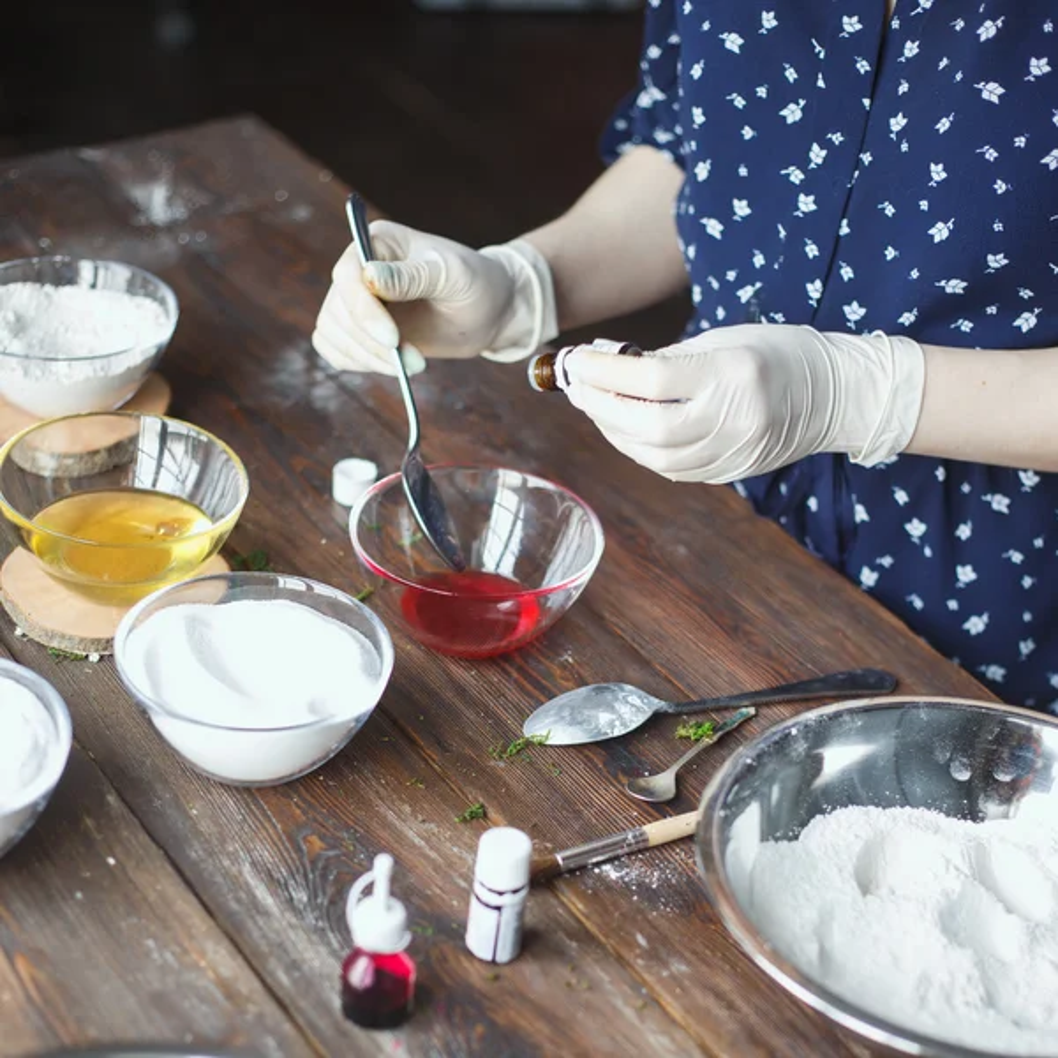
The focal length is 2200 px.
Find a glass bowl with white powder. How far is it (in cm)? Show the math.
Location: (253, 672)
Endpoints: (115, 658), (387, 683)
Size in the image = √((387 - 115)² + (683 - 658)²) = 273 px
Physical size ≈ 12.0 cm
Depth = focal length × physical size / size in the image = 2200 × 12.0 / 273 = 96.7 cm
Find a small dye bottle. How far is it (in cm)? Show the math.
Location: (378, 954)
Endpoints: (376, 856), (378, 1027)
Size in the image = √((378 - 376)² + (1027 - 856)²) = 171 px
Physical size ≈ 6.8 cm
Depth = focal length × physical size / size in the image = 2200 × 6.8 / 171 = 87.5 cm
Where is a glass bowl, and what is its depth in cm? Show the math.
Location: (253, 743)
Endpoints: (122, 679), (387, 683)
Size in the image = √((387 - 122)² + (683 - 679)²) = 265 px
Physical size ≈ 11.5 cm
Depth = focal length × physical size / size in the image = 2200 × 11.5 / 265 = 95.5 cm
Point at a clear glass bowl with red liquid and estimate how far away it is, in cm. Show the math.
Location: (498, 549)
Endpoints: (364, 565), (602, 552)
Size in the image = √((602 - 364)² + (565 - 552)²) = 238 px
Physical size ≈ 12.1 cm
Depth = focal length × physical size / size in the image = 2200 × 12.1 / 238 = 111.8 cm
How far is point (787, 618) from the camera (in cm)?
111.8
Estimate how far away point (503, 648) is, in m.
1.062
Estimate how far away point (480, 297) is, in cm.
120.2
